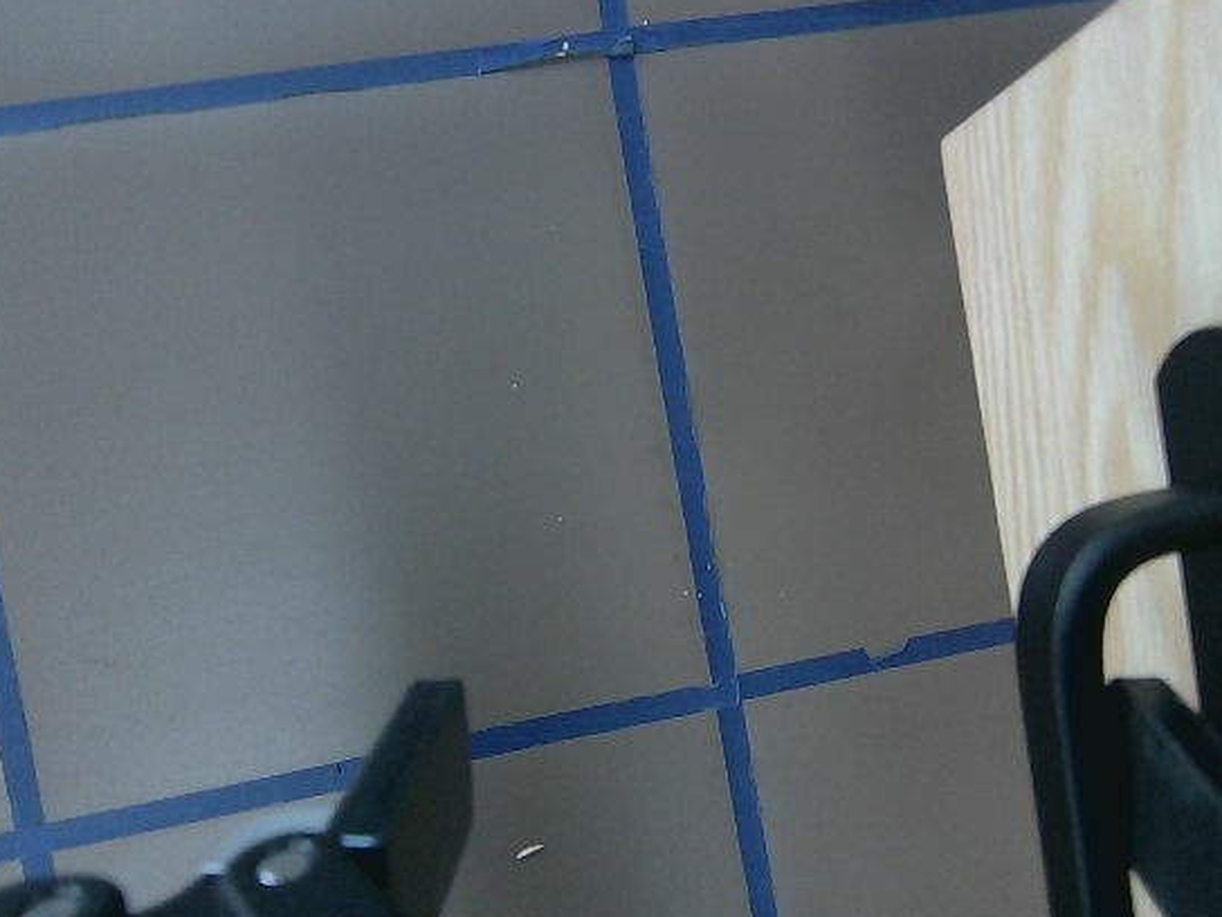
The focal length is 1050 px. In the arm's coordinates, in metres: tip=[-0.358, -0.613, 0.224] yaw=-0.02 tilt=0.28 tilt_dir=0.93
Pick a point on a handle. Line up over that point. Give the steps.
Handle: pixel (1063, 774)
Going straight down, the gripper lands at: (653, 577)
Offset right in the image ~ 0.033 m
Offset up in the image ~ -0.004 m
Image right, in the arm's axes = (cos(yaw), sin(yaw)) = (cos(-0.02), sin(-0.02)) = (1.000, -0.020)
Image up, in the arm's axes = (-sin(yaw), cos(yaw)) = (0.020, 1.000)
Move = offset right * image right + offset up * image up = 0.033 * (1.000, -0.020) + (-0.004) * (0.020, 1.000) = (0.033, -0.005) m
New position = tip + move = (-0.358, -0.613) + (0.033, -0.005) = (-0.325, -0.618) m
Distance to move = sqrt(0.033**2 + (-0.005)**2) = 0.033 m
Already lined up (within 0.02 m)? 0.033 >= 0.02, so no
